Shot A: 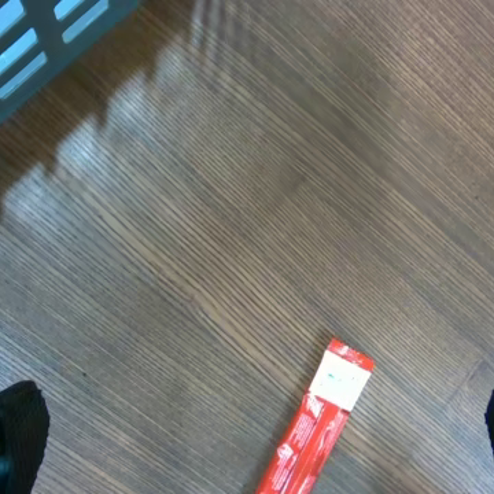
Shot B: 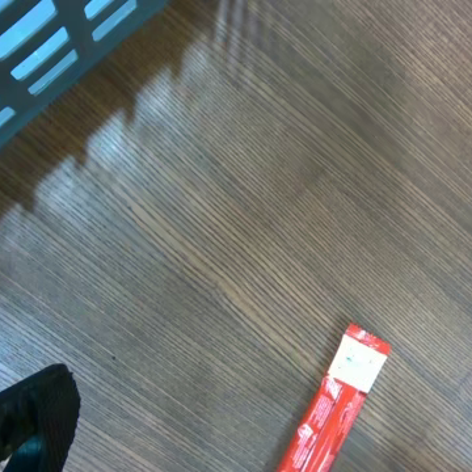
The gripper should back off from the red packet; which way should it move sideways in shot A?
left

